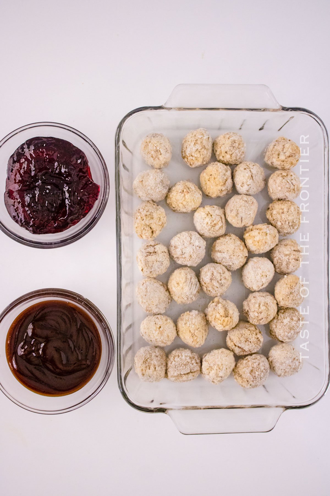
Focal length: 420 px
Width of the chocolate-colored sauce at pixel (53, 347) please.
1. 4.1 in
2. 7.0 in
1. 4.1 in

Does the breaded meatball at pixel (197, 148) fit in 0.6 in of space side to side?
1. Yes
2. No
2. No

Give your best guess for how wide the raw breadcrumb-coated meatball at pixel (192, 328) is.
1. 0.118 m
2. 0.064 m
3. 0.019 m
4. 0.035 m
4. 0.035 m

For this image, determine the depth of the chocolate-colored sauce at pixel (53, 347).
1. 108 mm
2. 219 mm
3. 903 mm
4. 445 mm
4. 445 mm

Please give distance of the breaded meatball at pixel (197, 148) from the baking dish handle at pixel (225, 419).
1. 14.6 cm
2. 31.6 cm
2. 31.6 cm

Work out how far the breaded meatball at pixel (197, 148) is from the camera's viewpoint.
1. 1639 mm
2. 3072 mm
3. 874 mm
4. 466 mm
4. 466 mm

